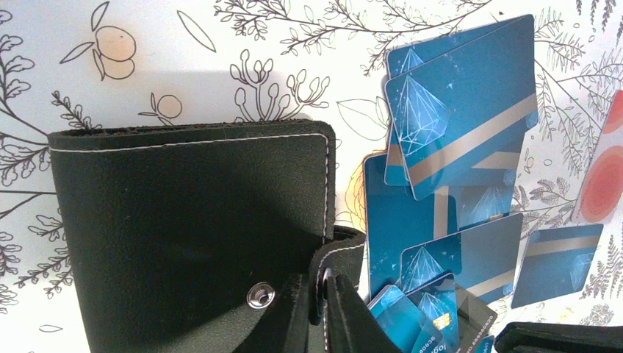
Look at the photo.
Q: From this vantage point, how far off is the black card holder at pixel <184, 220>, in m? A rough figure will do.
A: 0.08 m
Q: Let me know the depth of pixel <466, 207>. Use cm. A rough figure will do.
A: 16 cm
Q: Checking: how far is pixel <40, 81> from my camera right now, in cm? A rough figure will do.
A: 8 cm
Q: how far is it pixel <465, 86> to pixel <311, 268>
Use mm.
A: 102 mm
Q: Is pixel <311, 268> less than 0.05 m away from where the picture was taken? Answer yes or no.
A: no
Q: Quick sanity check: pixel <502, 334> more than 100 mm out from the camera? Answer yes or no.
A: yes
